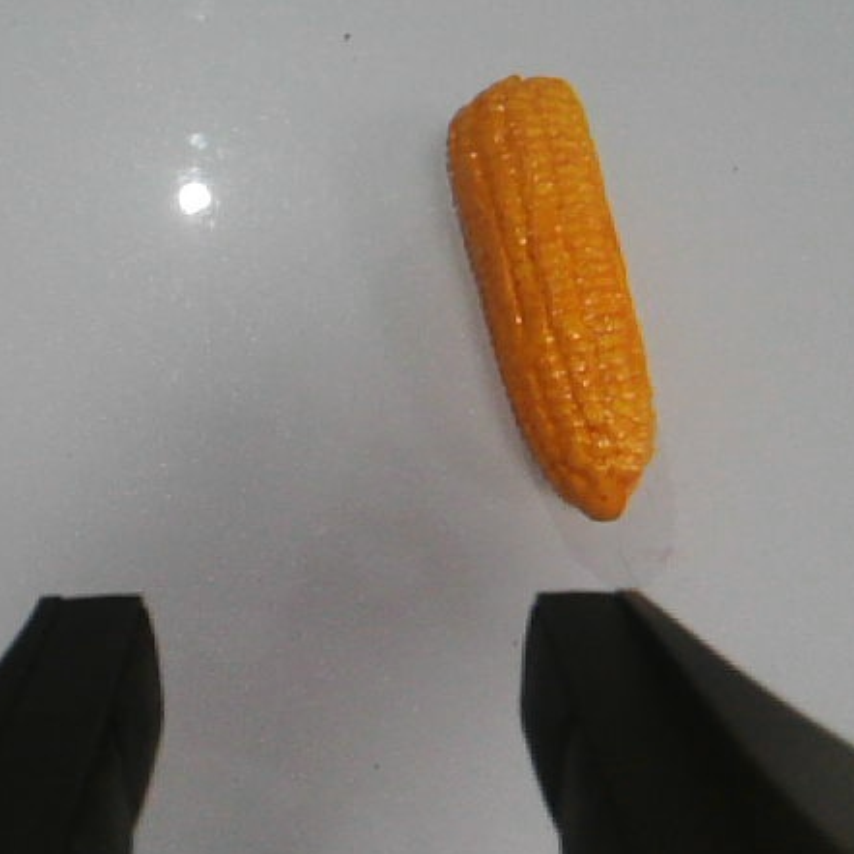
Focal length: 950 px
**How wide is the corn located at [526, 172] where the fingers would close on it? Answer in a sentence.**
In reality, the corn located at [526, 172] is 4.1 centimeters wide.

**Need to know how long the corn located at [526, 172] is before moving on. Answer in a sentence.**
Judging from the image, the corn located at [526, 172] is about 13.5 centimeters long.

